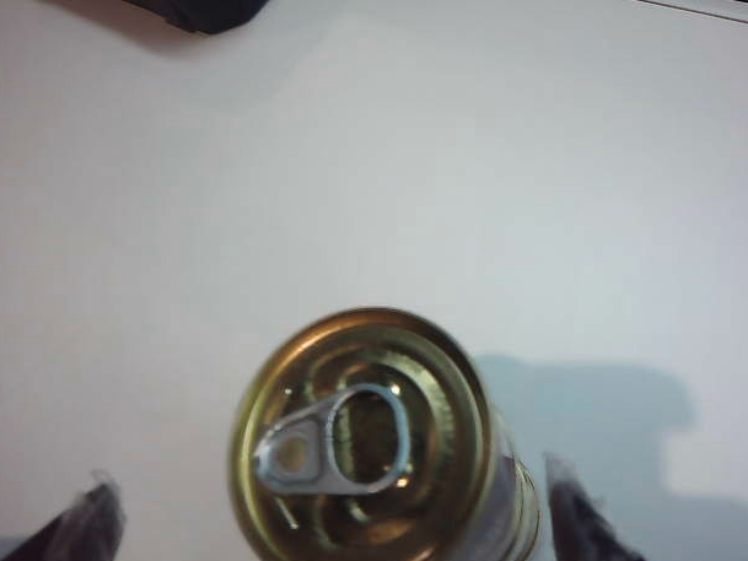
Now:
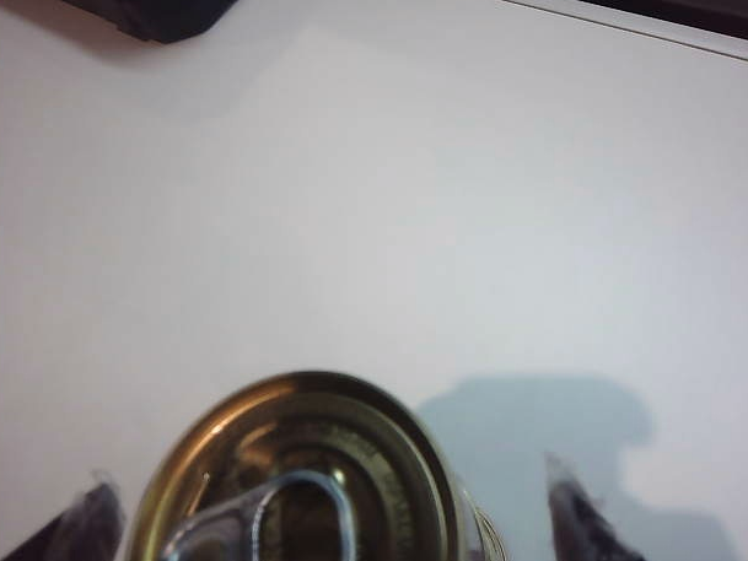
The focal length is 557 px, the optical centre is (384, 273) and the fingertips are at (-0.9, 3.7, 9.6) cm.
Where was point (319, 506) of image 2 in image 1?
[379, 410]
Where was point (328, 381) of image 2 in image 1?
[385, 315]
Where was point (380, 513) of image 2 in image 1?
[427, 414]
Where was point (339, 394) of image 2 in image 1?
[393, 326]
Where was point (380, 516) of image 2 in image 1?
[427, 416]
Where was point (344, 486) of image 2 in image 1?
[398, 394]
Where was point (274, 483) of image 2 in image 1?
[343, 393]
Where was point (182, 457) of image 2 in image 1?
[273, 369]
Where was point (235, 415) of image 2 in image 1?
[312, 343]
